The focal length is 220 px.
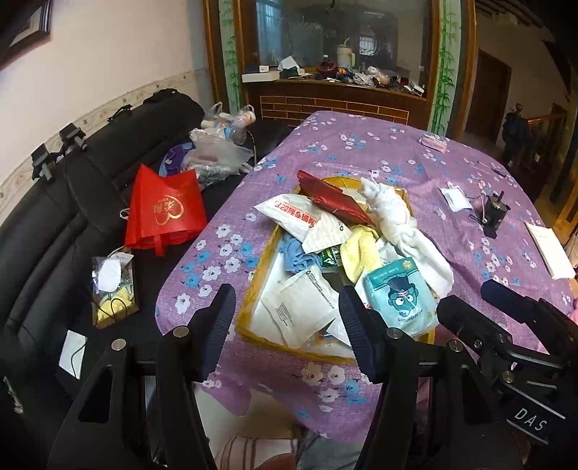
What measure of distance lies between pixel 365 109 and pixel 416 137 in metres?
0.65

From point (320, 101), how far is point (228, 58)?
78.5cm

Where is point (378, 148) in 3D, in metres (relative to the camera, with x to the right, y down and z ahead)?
(0.259, -0.246, 0.553)

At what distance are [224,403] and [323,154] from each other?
612 mm

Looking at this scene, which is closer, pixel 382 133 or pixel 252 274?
pixel 252 274

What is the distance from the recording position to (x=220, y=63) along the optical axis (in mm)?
1215

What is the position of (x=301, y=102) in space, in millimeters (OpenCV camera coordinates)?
(93, -841, 1218)

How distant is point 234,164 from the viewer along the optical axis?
1008mm

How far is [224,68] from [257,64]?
0.27 m

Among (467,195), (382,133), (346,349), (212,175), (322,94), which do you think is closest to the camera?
(346,349)

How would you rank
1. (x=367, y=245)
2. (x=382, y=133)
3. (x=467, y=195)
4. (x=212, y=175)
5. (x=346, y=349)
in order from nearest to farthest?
(x=346, y=349) → (x=367, y=245) → (x=467, y=195) → (x=382, y=133) → (x=212, y=175)

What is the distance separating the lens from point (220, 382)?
0.34 meters

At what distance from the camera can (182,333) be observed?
0.241ft

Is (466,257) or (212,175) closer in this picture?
(466,257)

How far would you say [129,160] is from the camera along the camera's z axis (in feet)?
2.72

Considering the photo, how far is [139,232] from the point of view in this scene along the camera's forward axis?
65.5cm

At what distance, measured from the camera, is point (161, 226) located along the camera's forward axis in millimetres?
656

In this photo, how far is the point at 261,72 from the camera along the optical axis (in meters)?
1.14

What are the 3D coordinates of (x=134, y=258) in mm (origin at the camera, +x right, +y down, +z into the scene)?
(-558, 81, 680)

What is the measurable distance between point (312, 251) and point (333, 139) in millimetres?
466

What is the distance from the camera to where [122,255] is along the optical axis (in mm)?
666

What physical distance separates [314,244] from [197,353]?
0.19 m

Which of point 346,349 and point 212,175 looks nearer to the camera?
point 346,349
